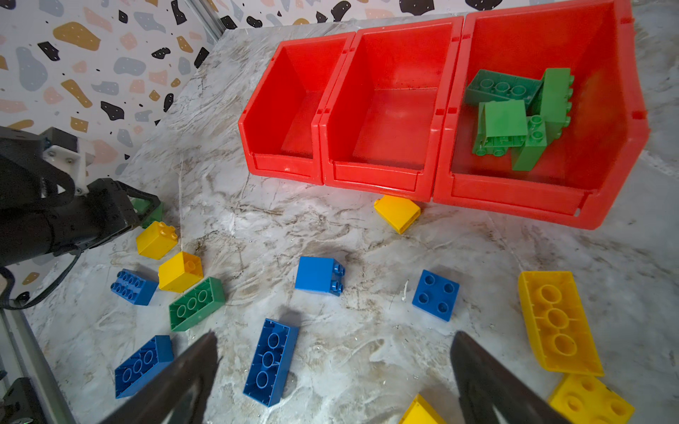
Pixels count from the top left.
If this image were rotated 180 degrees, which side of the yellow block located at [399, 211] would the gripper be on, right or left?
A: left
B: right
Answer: B
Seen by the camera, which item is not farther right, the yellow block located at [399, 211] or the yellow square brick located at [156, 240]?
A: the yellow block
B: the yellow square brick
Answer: B
